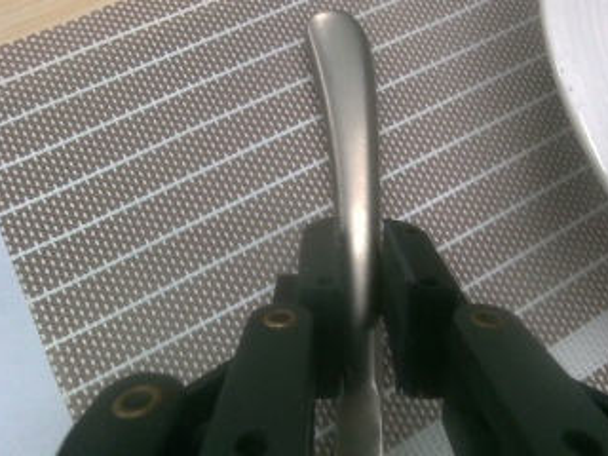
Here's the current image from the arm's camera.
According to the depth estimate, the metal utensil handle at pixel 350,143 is 100 mm from the camera.
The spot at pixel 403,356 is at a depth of 74 mm.
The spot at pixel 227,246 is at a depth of 111 mm.
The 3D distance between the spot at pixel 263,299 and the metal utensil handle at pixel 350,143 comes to 46 mm.
